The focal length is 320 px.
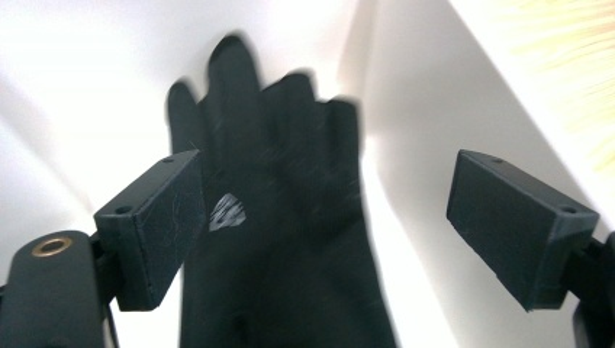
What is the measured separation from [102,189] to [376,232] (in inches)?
7.88

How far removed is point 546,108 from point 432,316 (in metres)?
0.241

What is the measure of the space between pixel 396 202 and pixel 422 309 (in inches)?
3.15

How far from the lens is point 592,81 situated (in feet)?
1.099

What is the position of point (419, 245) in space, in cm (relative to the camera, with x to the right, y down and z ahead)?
(8.6, 5.5, 24.0)

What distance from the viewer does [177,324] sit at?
0.643 ft

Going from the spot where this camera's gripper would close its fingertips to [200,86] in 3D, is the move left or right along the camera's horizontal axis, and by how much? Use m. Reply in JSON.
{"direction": "left", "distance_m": 0.091}

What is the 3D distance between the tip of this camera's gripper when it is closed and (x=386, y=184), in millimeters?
151

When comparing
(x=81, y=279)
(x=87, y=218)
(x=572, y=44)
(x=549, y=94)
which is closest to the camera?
(x=81, y=279)

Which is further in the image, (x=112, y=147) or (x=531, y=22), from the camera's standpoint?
(x=531, y=22)

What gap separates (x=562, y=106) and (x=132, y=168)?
1.309 ft

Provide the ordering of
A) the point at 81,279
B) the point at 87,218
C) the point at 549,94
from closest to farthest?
the point at 81,279, the point at 87,218, the point at 549,94

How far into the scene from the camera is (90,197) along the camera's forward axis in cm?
21.5

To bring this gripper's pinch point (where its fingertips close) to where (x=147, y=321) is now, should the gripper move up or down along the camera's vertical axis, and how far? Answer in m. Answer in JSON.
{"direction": "down", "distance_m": 0.084}

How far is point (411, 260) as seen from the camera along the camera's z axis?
0.236m

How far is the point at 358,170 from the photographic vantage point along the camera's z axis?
0.253m

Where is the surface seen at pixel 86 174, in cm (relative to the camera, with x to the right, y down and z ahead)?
(-15.5, 0.0, 21.9)

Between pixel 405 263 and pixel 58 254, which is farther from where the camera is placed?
pixel 405 263

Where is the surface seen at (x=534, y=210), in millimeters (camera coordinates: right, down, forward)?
(50, 8, 69)

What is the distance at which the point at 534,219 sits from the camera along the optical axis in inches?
2.71

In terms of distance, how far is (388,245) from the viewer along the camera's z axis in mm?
238

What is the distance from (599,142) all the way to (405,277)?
24.8 cm

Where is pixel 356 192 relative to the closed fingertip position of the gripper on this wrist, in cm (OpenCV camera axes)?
(2.8, 0.6, 13.1)

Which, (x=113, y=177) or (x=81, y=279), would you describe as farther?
(x=113, y=177)

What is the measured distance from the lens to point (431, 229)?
0.777 feet

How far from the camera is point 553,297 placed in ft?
0.230

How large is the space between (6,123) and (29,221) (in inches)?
2.42
